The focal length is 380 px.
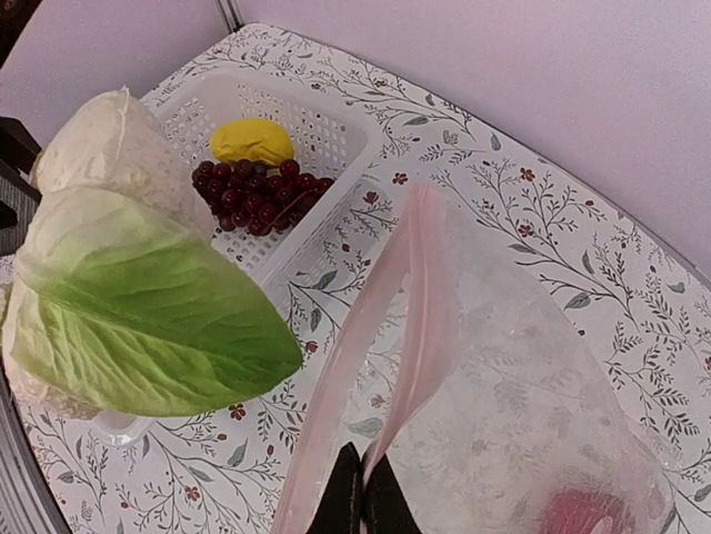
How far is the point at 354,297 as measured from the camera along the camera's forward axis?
35.5cm

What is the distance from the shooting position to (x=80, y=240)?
0.230 feet

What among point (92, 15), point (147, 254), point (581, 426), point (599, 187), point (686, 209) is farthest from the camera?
point (92, 15)

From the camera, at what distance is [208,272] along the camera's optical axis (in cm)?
8.3

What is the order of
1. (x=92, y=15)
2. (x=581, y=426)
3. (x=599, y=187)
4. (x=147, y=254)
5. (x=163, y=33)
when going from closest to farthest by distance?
1. (x=147, y=254)
2. (x=581, y=426)
3. (x=599, y=187)
4. (x=92, y=15)
5. (x=163, y=33)

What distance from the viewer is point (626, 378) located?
0.929 feet

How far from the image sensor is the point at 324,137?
355 mm

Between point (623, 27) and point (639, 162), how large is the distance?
0.149 meters

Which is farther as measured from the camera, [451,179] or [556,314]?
[451,179]

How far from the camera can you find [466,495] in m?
0.263

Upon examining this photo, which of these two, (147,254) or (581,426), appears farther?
(581,426)

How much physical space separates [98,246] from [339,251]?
1.017ft

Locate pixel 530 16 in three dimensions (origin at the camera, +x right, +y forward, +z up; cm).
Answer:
(17.2, 29.3, 24.6)

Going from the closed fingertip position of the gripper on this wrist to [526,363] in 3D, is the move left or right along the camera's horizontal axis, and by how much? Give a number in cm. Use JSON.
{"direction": "right", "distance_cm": 14.7}

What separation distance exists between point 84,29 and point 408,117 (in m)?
0.576

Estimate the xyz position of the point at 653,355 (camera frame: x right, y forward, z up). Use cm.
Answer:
(29.2, 28.6, -8.9)

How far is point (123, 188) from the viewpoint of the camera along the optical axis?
0.082m

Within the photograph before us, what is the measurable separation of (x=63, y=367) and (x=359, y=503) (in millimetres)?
73

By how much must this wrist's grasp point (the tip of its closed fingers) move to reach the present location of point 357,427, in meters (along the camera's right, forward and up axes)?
(-0.001, 0.209, -0.086)

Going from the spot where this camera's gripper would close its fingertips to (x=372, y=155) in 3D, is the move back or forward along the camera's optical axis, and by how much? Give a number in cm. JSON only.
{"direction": "forward", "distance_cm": 19.9}

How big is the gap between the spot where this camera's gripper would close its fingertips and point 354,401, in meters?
0.229

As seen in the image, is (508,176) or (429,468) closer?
(429,468)

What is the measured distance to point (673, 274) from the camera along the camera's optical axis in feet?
1.035

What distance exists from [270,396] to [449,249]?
0.217 m

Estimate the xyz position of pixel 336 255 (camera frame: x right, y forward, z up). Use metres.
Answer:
(-0.021, 0.377, 0.009)

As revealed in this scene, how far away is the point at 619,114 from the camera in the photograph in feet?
0.980

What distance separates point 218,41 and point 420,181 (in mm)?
587
